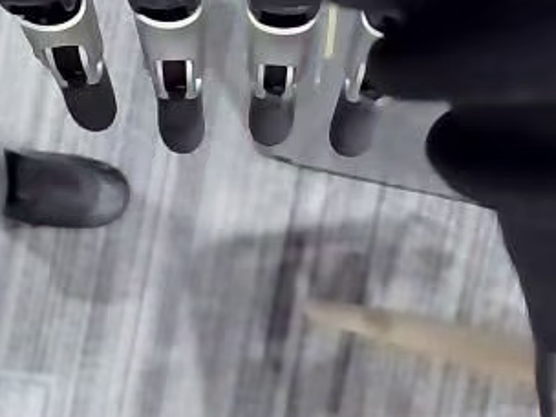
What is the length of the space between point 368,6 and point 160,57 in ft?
0.317

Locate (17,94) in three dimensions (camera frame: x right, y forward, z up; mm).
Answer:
(-255, 543, 110)

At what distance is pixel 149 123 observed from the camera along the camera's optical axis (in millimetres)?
584

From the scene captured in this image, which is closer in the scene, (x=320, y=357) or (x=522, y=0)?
(x=522, y=0)

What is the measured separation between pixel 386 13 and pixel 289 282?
21.93 inches

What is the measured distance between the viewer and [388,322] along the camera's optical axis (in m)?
0.479

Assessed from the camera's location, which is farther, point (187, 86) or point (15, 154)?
point (15, 154)

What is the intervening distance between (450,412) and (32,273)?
500 mm

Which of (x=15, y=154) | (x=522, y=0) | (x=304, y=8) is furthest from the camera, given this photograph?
(x=15, y=154)

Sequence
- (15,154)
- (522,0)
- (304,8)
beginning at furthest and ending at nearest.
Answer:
(15,154), (304,8), (522,0)

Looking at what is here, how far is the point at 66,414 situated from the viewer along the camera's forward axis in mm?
522

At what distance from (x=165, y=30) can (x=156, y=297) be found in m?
0.466

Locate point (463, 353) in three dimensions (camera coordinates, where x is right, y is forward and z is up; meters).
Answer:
(0.127, 0.385, -0.101)

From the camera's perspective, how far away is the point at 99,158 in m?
0.564

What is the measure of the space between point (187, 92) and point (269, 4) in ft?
0.145

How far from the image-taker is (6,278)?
0.520 m

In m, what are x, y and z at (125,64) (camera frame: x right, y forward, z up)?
(-0.159, 0.584, 0.146)

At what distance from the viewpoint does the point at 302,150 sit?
0.582 meters

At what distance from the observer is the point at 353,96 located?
0.470ft

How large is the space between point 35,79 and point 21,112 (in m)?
0.036

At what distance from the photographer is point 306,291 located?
0.618m

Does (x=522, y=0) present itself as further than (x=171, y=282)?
No

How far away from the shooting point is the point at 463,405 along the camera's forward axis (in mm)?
664
